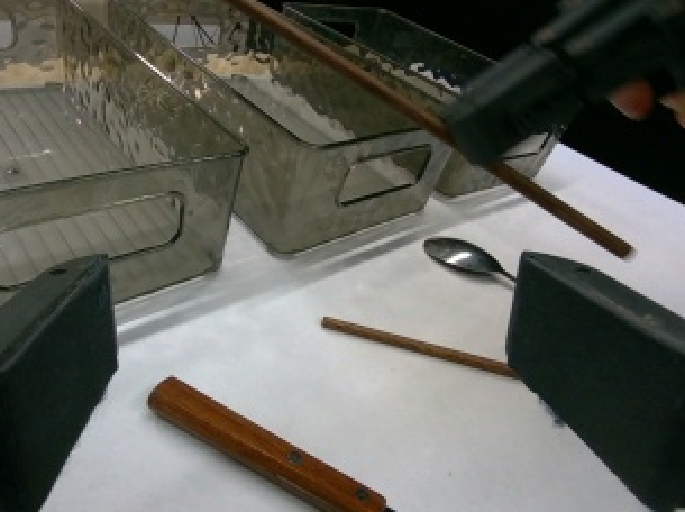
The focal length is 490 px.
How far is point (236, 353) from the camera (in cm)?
23.2
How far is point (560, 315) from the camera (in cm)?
7.8
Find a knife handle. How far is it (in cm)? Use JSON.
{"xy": [185, 407], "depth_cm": 19.1}
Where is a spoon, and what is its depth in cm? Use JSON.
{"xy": [454, 252], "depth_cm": 33.4}
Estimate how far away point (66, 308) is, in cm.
7.0
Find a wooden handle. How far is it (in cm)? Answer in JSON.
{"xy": [461, 358], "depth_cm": 25.6}
